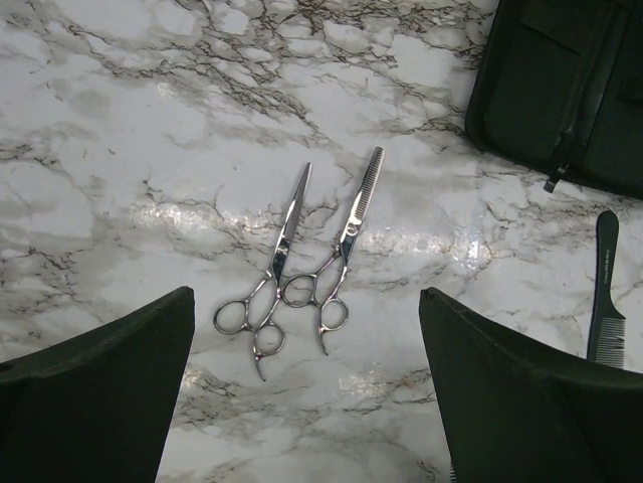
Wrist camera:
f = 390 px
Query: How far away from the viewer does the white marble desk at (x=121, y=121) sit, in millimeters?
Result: 294
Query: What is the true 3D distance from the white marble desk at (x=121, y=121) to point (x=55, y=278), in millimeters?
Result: 125
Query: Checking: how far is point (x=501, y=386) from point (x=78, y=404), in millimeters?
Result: 86
